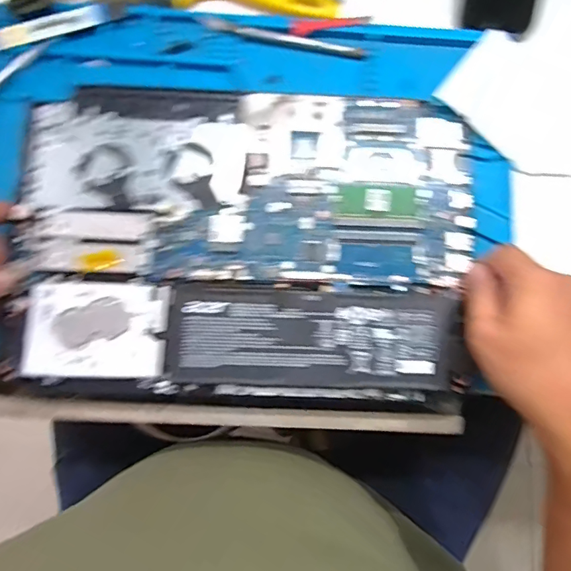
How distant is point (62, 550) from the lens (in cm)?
28.4

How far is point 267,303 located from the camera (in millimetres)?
367

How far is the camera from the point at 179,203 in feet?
1.274

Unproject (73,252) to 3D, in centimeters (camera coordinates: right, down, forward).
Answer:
(-16.4, -2.6, 38.4)

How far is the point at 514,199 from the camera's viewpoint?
39.7 cm

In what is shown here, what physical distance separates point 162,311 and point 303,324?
108mm

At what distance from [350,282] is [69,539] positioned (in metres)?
0.247

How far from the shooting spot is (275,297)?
0.369m

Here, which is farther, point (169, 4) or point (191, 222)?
point (169, 4)

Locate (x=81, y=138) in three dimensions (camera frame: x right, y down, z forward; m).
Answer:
(-0.165, -0.120, 0.401)

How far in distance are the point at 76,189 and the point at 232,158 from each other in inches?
4.97

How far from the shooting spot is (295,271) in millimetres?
373

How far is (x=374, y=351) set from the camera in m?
0.355

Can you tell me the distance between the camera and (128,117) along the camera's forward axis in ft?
1.336

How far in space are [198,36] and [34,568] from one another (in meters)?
0.417

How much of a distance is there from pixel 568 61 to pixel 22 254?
1.614ft

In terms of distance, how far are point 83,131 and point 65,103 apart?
1.19 inches

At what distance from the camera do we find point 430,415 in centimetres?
39.5

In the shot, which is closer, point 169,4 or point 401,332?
point 401,332

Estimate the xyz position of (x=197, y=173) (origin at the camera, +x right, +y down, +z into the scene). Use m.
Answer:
(-0.070, -0.091, 0.391)

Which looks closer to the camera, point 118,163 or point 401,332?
point 401,332
